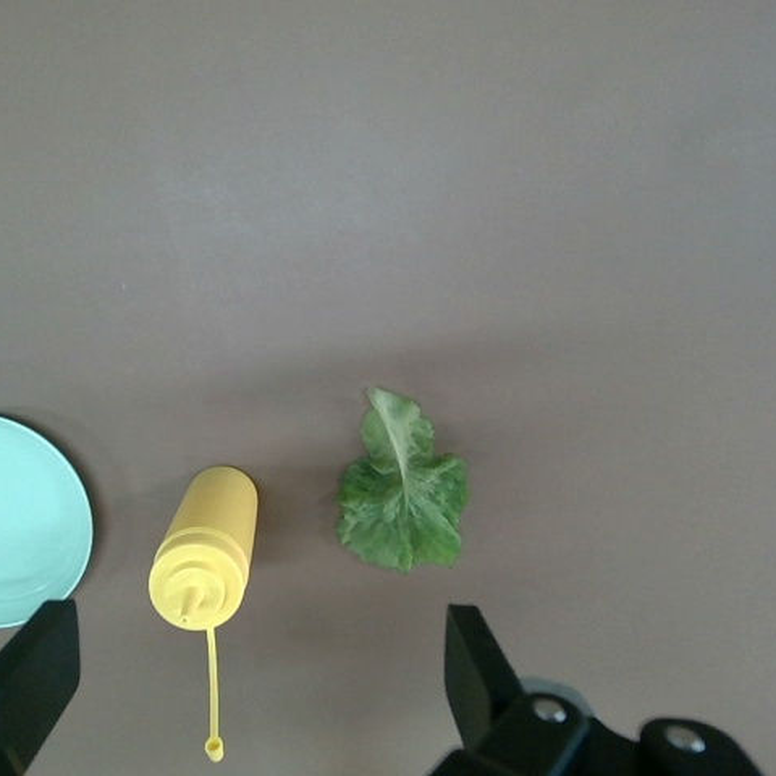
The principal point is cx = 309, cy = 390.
Estimate where the yellow squeeze bottle is relative to the camera in 3D, returning x, y, z in m with axes x forward, y right, z up.
0.396, -0.067, -0.106

Could you estimate how far the lettuce leaf is from the gripper's fingertips in each direction? Please give signed x, y, z in m, where the axes are x forward, y right, z up.
0.378, 0.093, -0.029

